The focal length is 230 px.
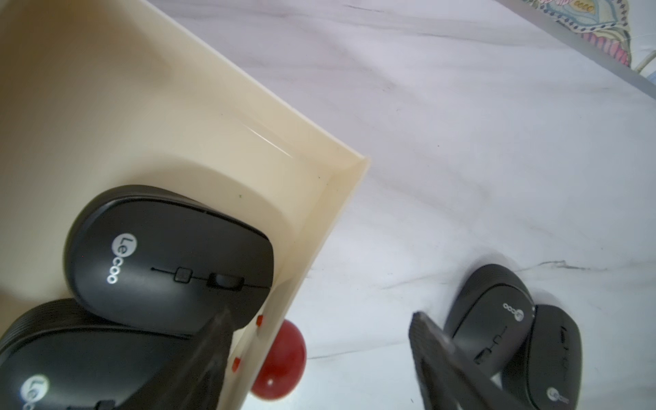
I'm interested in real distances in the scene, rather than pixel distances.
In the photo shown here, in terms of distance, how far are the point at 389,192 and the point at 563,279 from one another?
0.20 meters

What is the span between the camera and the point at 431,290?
0.735 ft

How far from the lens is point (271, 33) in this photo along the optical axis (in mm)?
227

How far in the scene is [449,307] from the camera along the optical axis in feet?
0.74

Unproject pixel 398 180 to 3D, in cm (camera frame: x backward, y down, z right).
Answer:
(-22.9, -1.5, 7.8)

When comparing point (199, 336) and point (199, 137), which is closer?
point (199, 336)

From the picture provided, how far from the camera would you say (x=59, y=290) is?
13.0cm

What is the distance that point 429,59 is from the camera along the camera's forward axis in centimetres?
24.1

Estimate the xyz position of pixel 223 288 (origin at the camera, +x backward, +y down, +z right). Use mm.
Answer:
(-118, 44, -50)

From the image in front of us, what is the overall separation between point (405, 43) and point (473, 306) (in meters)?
0.25

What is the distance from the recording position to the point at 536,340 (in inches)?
8.15

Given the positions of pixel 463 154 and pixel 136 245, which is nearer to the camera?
pixel 136 245

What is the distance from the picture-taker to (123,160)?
0.13m

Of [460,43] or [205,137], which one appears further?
[460,43]

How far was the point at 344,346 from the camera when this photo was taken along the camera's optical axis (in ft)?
0.70

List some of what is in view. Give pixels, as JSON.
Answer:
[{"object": "red knob", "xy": [280, 362]}]

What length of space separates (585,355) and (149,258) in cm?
39.6

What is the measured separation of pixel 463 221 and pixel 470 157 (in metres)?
0.06
